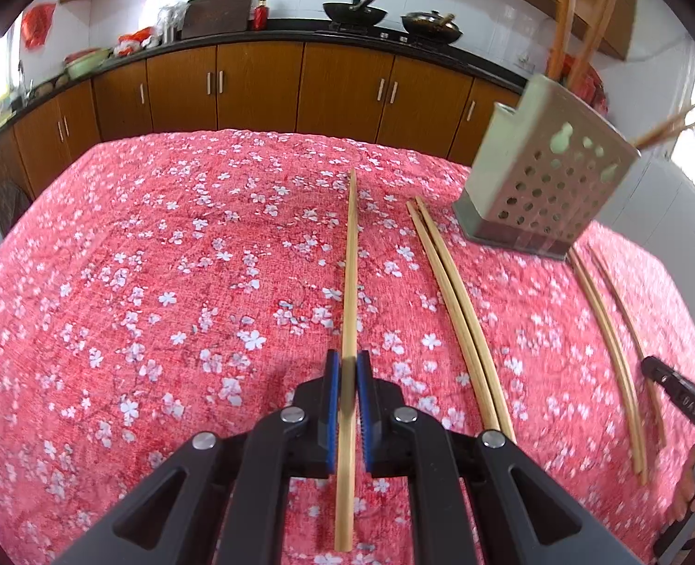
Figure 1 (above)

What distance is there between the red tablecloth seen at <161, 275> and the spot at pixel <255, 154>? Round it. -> 15 centimeters.
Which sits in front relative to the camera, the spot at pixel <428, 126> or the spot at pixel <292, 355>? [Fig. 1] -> The spot at pixel <292, 355>.
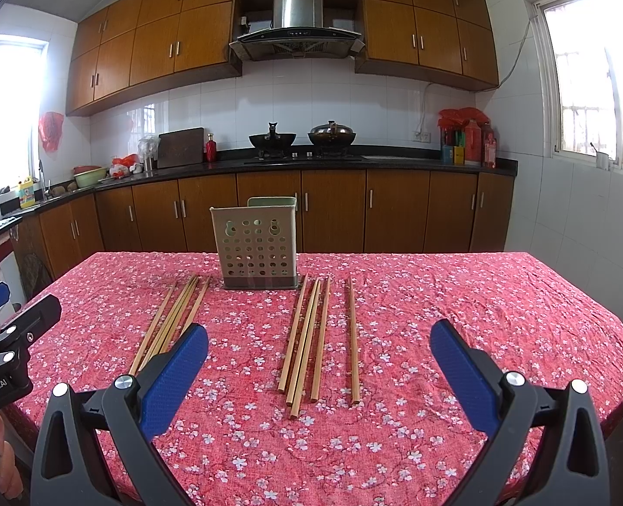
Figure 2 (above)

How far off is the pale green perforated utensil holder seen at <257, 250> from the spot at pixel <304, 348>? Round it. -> 17 centimeters.
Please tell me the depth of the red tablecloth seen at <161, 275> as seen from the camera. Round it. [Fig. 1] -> 14 centimeters.
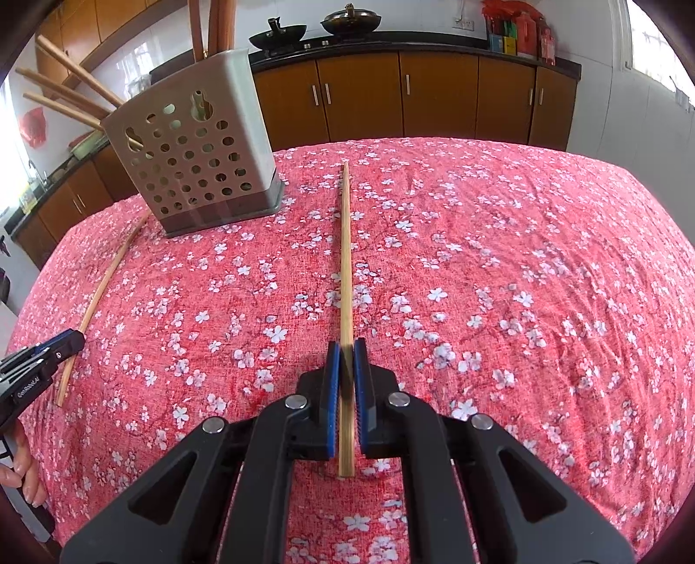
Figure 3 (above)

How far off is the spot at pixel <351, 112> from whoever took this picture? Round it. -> 105 centimeters.
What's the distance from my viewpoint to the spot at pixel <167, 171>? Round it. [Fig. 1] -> 21 centimeters.
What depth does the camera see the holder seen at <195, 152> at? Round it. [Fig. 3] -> 16 centimeters.
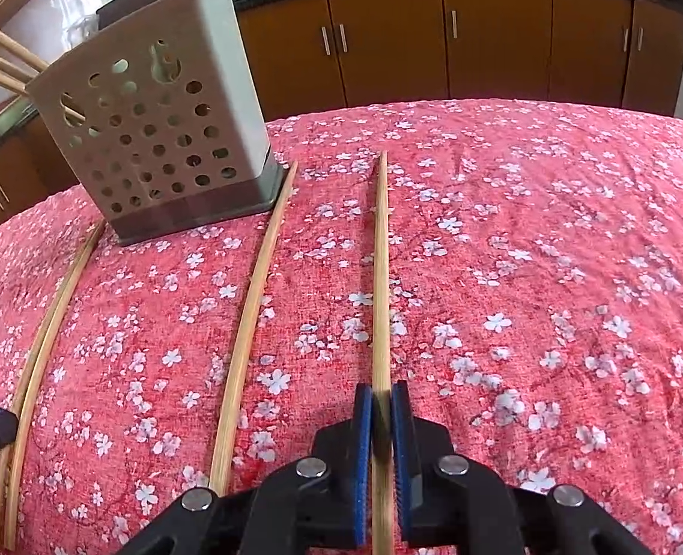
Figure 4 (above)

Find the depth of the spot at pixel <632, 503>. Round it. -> 7 centimeters.
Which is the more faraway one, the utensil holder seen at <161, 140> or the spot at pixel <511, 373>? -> The utensil holder seen at <161, 140>.
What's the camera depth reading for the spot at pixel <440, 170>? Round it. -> 21 centimeters.
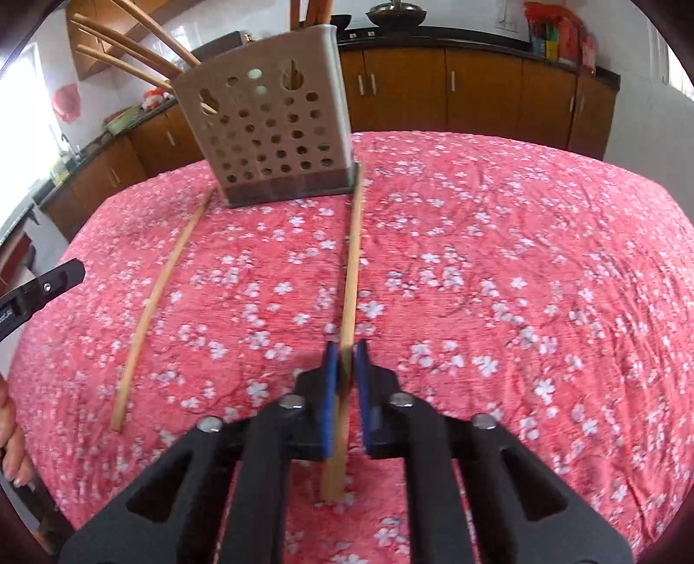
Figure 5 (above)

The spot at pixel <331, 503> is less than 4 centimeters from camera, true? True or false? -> False.
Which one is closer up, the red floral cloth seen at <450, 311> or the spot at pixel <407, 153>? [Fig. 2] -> The red floral cloth seen at <450, 311>.
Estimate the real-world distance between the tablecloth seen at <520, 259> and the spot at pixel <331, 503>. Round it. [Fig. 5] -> 17 centimeters.
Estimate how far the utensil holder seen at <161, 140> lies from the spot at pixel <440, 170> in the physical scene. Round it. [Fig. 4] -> 16 centimeters.
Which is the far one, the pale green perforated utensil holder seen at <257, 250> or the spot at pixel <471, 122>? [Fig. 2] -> The spot at pixel <471, 122>.
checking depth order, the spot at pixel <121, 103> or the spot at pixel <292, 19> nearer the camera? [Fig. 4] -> The spot at pixel <121, 103>.
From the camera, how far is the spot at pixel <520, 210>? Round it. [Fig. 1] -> 18 centimeters.
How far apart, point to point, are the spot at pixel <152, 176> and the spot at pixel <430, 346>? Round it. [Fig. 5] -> 192 centimeters.
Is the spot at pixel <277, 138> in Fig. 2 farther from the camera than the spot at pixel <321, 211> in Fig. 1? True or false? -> True.
